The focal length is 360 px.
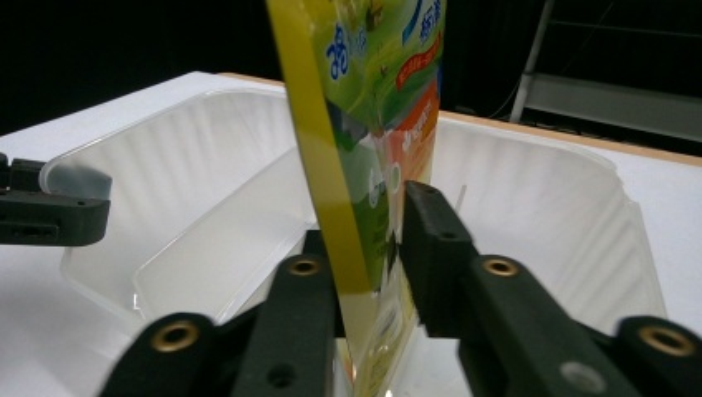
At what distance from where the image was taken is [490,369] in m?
0.064

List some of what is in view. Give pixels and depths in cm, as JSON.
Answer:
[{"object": "bin", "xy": [166, 156], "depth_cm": 20.8}]

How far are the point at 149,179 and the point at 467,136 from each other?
17.6 cm

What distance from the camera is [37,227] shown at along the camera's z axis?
0.153 metres

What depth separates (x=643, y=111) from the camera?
1369 mm

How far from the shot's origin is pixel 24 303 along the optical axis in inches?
8.18

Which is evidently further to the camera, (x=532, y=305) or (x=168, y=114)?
(x=168, y=114)

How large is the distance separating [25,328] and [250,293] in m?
0.119

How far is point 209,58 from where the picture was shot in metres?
1.334

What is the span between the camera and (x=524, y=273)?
0.067 meters

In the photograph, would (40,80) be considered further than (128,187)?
Yes

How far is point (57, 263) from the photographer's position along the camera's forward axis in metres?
0.233

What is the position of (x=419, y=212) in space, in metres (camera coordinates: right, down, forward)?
(0.016, 0.003, 0.085)

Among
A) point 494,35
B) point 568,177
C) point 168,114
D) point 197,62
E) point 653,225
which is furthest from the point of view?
point 494,35

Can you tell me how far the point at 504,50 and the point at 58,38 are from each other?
5.604ft

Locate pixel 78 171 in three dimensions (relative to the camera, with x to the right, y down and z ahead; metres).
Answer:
(-0.131, -0.013, 0.172)

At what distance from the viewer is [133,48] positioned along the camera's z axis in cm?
111.3

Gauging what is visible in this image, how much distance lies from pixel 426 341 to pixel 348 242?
0.472ft
